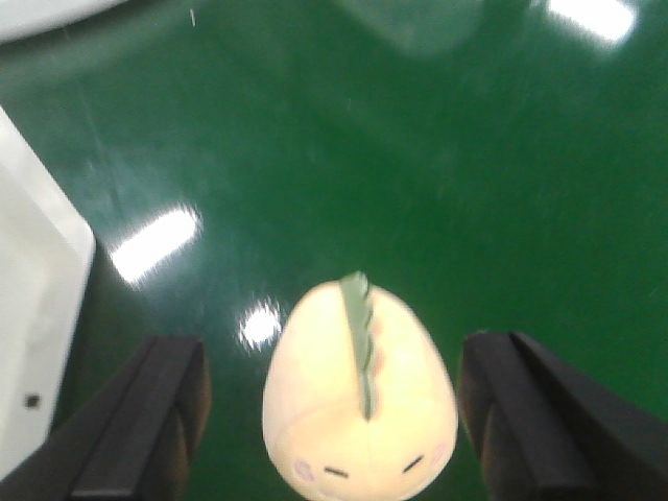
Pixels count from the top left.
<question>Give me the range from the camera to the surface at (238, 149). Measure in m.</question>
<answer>Seen from the camera, the surface at (238, 149) lies at a depth of 0.35m.</answer>
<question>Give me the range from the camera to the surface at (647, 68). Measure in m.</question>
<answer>Seen from the camera, the surface at (647, 68) lies at a depth of 0.40m.</answer>
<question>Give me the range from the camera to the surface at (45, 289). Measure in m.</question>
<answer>Seen from the camera, the surface at (45, 289) lies at a depth of 0.25m.</answer>
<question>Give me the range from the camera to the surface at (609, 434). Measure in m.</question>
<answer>Seen from the camera, the surface at (609, 434) lies at a depth of 0.07m.</answer>
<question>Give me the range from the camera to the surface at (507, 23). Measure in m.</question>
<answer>Seen from the camera, the surface at (507, 23) lies at a depth of 0.42m.</answer>
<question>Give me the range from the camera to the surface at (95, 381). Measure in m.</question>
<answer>Seen from the camera, the surface at (95, 381) lies at a depth of 0.26m.</answer>
